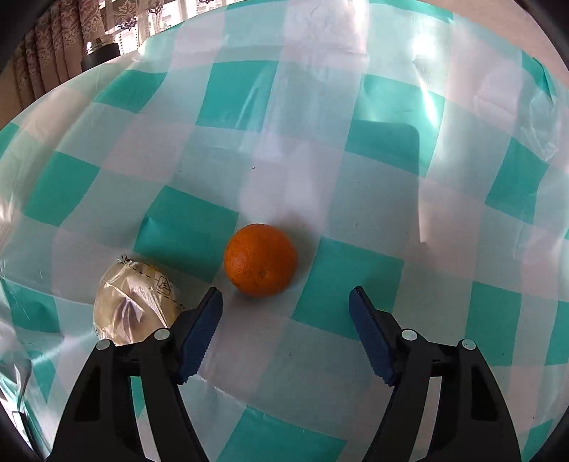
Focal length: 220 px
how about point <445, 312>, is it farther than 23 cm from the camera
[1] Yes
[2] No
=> [2]
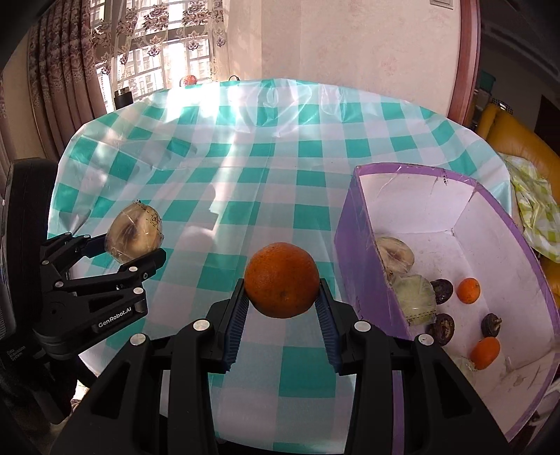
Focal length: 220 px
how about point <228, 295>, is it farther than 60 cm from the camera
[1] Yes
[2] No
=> [2]
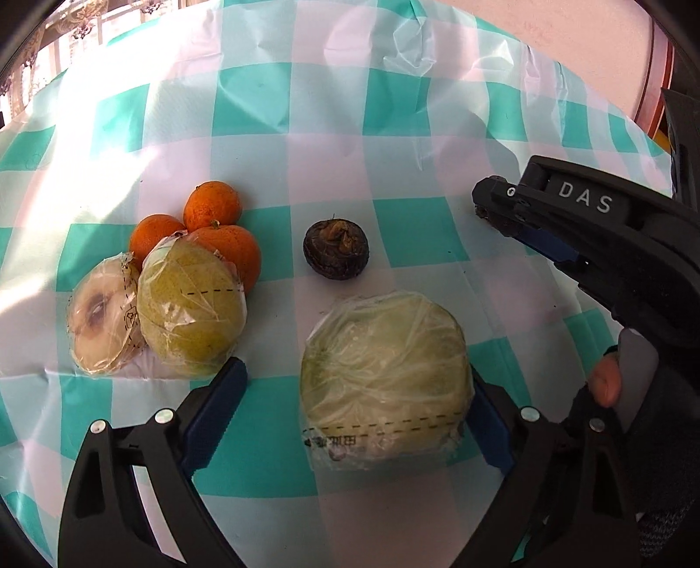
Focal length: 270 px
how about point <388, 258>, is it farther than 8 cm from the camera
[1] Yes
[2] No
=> [1]
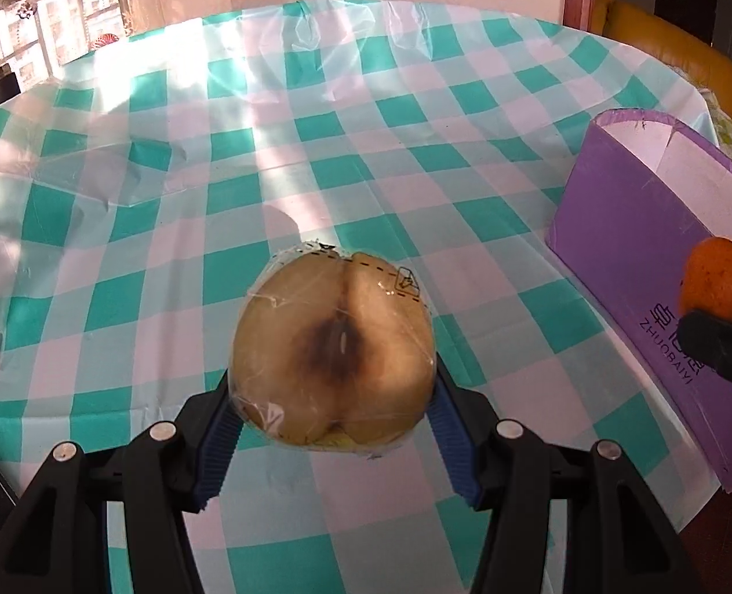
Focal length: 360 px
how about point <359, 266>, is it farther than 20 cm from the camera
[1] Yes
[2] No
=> [2]
